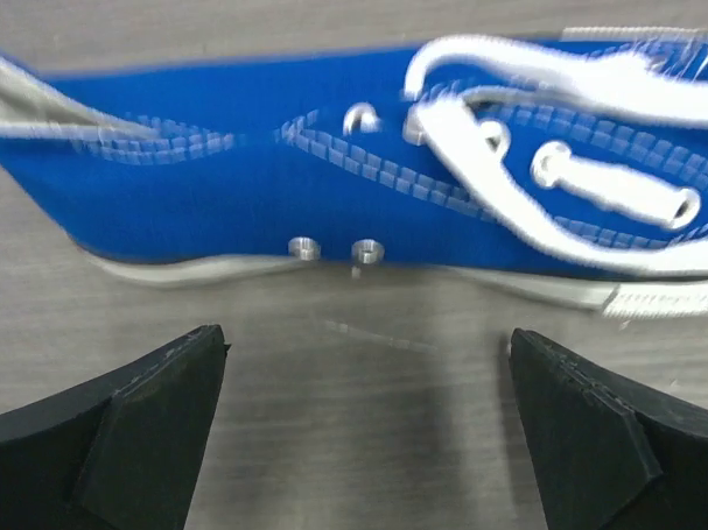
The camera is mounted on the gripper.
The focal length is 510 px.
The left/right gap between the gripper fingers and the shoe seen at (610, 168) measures 5.8 cm right.
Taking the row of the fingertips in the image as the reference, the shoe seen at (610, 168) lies above it.
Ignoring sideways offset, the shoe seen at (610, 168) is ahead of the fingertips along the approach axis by 1.2 cm.
